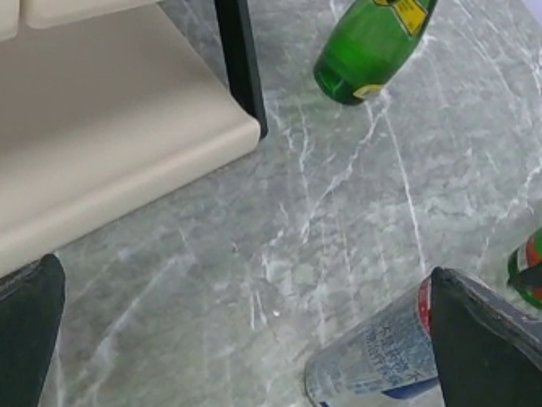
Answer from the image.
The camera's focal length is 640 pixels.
(1) To place a caption next to the blue-silver can at x=378, y=365 inside the gap between the blue-silver can at x=378, y=365 and the gripper, should it sit to the left or right of the blue-silver can at x=378, y=365?
Solution: left
(2) If the bottle at x=378, y=31 were picked up and set down right beside the blue-silver can at x=378, y=365, would it have moved mostly toward the camera or away from the camera?
Solution: toward the camera
(3) If the bottle at x=378, y=31 swapped spots with whatever lies at the centre of the frame, would the centre item head right or left?
Solution: right
